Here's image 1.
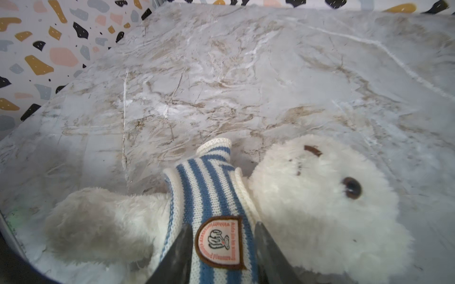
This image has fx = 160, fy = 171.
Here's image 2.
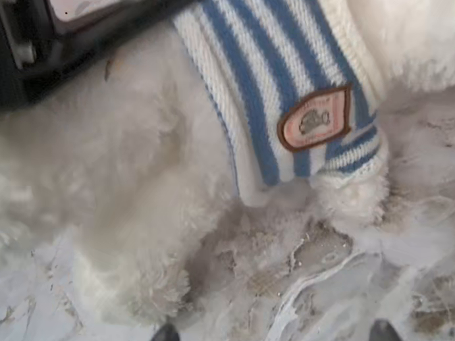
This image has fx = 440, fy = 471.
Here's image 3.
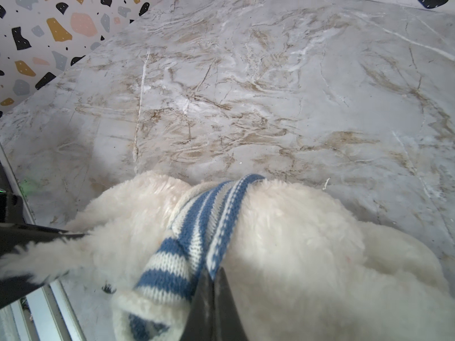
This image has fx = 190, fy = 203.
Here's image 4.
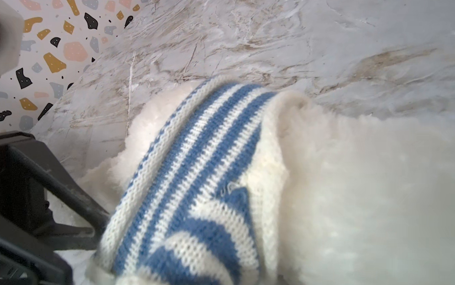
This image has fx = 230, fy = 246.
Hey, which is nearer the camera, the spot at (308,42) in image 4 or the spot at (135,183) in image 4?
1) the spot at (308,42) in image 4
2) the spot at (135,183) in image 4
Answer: 2
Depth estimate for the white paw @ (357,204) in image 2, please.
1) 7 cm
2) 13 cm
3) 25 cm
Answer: 3
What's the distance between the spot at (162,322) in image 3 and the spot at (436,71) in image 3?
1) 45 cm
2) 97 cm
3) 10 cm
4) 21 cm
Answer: 1
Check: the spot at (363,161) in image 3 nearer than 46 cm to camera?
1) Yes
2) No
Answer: 1
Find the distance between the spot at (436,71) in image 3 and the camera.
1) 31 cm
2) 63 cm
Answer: 1
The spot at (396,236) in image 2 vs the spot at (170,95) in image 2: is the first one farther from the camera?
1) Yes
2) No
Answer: 1
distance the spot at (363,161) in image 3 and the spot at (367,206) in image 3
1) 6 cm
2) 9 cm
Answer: 1
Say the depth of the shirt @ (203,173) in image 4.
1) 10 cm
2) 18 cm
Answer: 1
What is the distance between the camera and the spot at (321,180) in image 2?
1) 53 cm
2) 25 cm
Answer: 2
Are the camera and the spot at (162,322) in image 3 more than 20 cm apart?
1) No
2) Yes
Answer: 1
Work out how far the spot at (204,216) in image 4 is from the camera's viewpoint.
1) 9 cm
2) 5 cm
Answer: 1
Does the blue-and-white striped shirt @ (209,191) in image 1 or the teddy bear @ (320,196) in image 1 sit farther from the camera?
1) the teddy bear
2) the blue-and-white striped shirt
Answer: 2
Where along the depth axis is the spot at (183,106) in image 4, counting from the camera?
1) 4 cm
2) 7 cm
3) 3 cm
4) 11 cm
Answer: 4
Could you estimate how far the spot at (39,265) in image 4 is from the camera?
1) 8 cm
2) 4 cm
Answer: 1
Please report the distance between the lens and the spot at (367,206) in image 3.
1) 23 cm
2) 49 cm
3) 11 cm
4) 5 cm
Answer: 1
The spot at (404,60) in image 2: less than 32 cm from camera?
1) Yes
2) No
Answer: 1
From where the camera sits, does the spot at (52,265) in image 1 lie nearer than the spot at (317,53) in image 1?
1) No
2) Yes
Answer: 2
